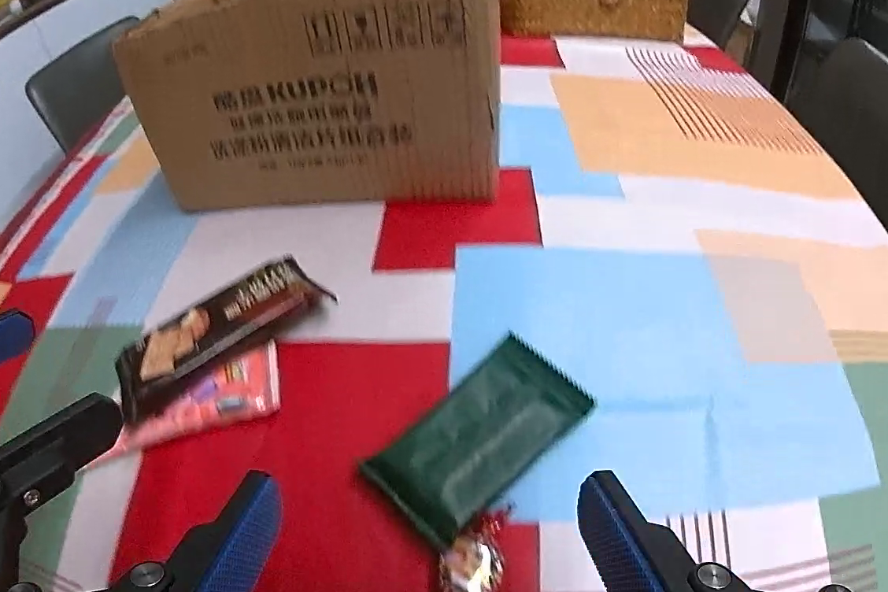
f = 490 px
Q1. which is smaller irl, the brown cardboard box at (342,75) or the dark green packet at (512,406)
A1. the dark green packet

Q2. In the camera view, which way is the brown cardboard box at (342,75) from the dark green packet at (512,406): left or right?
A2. left

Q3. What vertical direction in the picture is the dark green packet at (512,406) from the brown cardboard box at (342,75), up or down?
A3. down

